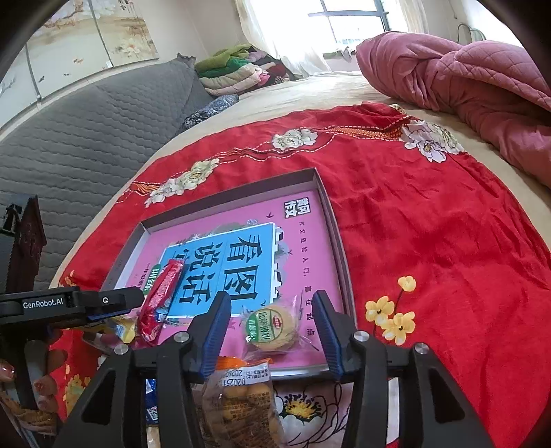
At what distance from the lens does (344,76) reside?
963 mm

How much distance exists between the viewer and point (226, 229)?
264 millimetres

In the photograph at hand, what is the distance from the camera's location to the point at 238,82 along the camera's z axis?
1374 mm

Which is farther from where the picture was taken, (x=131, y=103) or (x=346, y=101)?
(x=131, y=103)

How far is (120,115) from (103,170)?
32.5 centimetres

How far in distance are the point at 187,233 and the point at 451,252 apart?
32.8 cm

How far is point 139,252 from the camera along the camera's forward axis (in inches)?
11.71

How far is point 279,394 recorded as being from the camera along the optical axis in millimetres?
119

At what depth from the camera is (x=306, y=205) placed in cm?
24.8

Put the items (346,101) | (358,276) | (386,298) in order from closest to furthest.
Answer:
(386,298)
(358,276)
(346,101)

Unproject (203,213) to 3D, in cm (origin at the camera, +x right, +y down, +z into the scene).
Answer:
(-10.4, -4.0, 30.1)

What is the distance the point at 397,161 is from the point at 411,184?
2.16 inches

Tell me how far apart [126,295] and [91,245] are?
1.349 ft

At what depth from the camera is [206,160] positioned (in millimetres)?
463

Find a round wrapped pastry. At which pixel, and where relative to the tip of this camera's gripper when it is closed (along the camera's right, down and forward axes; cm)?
(273,327), offset (-0.1, 2.0, 0.2)

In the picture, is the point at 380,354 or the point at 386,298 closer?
the point at 380,354

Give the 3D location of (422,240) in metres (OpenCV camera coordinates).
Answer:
(0.143, -0.001, 0.166)

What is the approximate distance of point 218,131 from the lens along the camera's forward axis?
26.22 inches
